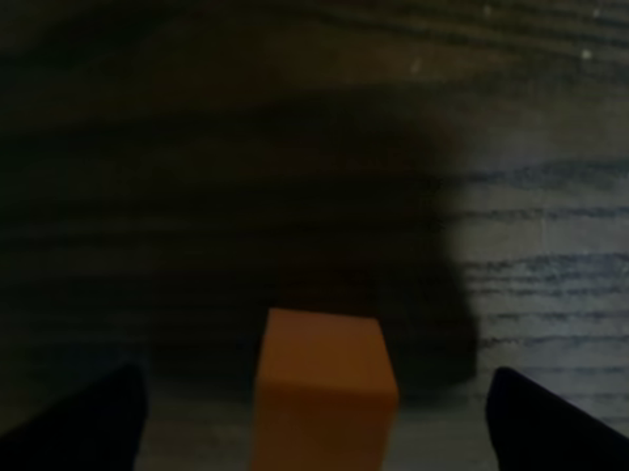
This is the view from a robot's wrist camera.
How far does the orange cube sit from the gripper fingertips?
~25 mm
